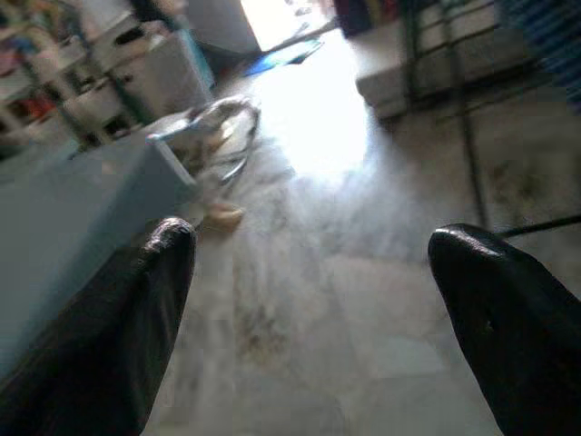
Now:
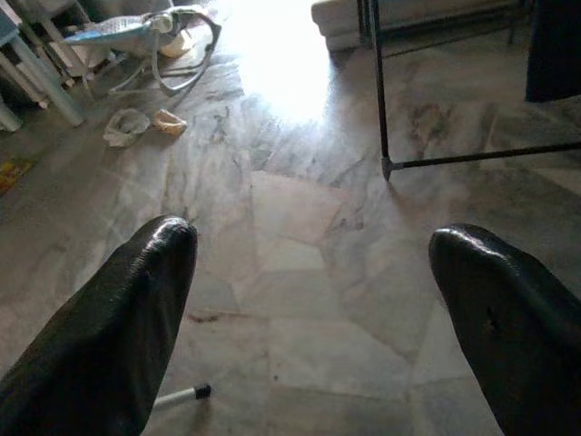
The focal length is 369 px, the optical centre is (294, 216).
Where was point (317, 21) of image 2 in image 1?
[363, 93]
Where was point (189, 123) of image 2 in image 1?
[245, 211]
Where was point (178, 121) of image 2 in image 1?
[234, 209]
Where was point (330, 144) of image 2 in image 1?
[407, 218]
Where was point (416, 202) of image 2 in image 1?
hidden
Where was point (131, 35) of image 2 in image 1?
[182, 133]
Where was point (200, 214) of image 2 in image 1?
[279, 312]
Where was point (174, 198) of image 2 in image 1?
[247, 295]
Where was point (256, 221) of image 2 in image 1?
[346, 315]
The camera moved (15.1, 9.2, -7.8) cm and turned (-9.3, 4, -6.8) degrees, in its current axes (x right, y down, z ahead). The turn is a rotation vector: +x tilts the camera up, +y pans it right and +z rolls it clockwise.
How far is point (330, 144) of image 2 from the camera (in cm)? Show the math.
Match in image 1: (407, 218)
Lens distortion: small
With the camera's turn undone = (407, 218) rotated by (9.3, -4, 6.8) degrees = (383, 170)
Disparity in x = 383 − 330 = 53 px
Pixels from centre = 383 − 294 = 89 px
Depth = (focal length × move right − pixels from centre × move ahead) ÷ disparity = (369 × 15.1 − 89 × (-7.8)) ÷ 53 = (5571.9 − (-694.2)) ÷ 53 = 6266.1 ÷ 53 = 118.2 cm
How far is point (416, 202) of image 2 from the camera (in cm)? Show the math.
Match in image 1: hidden, so can't triangulate
Depth ≈ 95.2 cm
